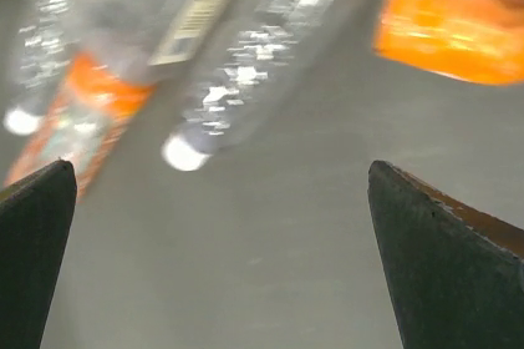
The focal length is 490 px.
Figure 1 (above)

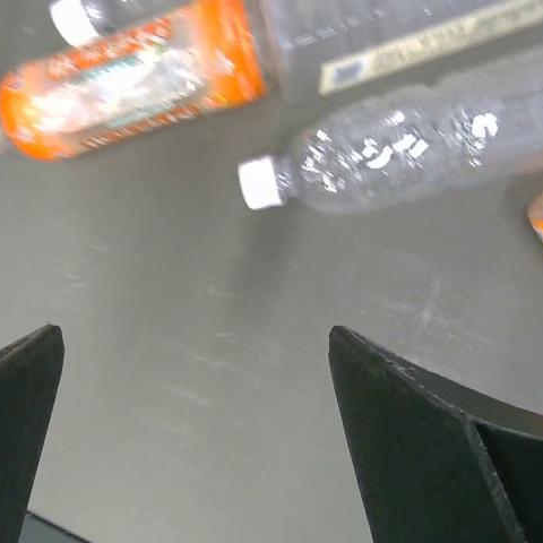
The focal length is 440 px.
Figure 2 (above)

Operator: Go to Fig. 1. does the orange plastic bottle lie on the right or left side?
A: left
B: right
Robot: B
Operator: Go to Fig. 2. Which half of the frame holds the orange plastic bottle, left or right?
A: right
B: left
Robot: B
